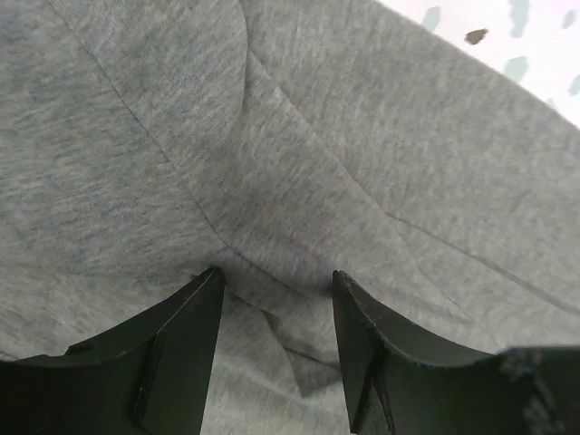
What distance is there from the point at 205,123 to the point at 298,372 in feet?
0.423

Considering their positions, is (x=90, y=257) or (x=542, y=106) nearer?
(x=90, y=257)

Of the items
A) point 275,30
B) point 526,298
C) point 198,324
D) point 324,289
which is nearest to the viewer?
point 198,324

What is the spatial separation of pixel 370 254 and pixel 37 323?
152mm

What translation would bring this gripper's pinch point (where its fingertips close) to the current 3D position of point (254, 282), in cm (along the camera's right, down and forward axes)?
(-1.1, 0.4, 1.2)

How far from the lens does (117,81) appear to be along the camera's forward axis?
124 millimetres

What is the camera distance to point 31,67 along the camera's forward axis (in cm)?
11.7

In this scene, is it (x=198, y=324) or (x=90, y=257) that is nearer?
(x=198, y=324)

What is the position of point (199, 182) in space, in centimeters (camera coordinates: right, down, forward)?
(-3.9, -1.5, 14.2)

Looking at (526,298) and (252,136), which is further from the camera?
(526,298)

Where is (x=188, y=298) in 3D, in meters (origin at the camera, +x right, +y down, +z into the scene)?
(-0.033, 0.024, 0.107)

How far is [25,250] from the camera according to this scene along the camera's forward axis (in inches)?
5.51

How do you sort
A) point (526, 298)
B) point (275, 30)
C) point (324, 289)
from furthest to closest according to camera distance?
1. point (526, 298)
2. point (324, 289)
3. point (275, 30)

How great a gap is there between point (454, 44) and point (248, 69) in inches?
3.79

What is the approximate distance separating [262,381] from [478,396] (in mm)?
156

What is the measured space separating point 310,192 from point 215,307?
61mm

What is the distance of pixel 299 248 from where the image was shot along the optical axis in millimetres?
158

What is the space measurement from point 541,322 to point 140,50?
0.234 metres

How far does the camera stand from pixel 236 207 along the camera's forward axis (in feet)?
0.487

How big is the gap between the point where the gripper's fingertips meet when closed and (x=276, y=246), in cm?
1.5

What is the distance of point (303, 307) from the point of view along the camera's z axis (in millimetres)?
168

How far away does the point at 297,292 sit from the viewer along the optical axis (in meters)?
0.165

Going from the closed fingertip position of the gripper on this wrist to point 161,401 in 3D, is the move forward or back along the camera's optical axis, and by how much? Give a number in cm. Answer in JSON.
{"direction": "back", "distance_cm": 6.9}

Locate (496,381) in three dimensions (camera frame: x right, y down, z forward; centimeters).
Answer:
(2.1, 1.7, 3.7)

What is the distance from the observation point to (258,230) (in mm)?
152

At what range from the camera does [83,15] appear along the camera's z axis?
11.5 centimetres

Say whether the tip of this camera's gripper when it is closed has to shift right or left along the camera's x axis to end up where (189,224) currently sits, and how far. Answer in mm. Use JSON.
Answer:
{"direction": "left", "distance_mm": 36}
